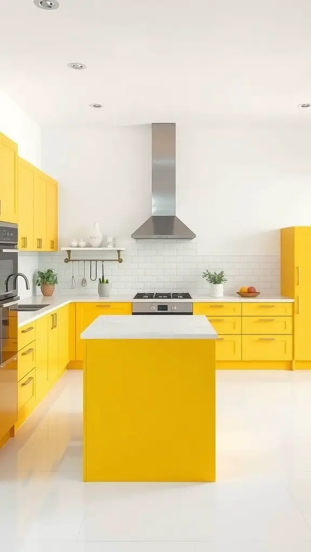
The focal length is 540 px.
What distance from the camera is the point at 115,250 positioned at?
6840mm

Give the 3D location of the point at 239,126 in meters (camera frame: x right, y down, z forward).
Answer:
(1.05, -1.85, 6.69)

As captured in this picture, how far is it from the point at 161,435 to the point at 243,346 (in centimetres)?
313

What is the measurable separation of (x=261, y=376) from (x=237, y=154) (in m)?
2.76

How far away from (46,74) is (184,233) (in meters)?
2.49

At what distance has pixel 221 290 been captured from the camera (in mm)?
6484

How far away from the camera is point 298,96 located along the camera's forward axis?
5.41 m

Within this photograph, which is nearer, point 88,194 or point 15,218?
point 15,218

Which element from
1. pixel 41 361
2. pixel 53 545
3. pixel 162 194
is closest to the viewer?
pixel 53 545

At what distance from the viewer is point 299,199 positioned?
6.80m

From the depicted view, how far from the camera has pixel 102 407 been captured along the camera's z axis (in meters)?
3.29

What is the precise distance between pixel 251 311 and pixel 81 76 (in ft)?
10.3

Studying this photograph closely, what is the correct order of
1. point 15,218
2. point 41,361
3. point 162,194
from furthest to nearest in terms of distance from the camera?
point 162,194 → point 41,361 → point 15,218

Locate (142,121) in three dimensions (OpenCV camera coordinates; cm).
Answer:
(-15, -186, 647)

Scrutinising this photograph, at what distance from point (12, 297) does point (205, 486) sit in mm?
1807

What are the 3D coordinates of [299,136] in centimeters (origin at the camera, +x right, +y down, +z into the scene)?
(180, -175, 675)

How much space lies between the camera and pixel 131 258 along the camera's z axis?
22.4ft

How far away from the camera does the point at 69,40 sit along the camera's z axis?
398 centimetres

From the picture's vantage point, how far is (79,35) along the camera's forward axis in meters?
3.89

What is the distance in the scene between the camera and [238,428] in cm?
424

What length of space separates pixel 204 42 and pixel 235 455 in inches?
118

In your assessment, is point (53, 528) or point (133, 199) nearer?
point (53, 528)

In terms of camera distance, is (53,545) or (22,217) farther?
(22,217)
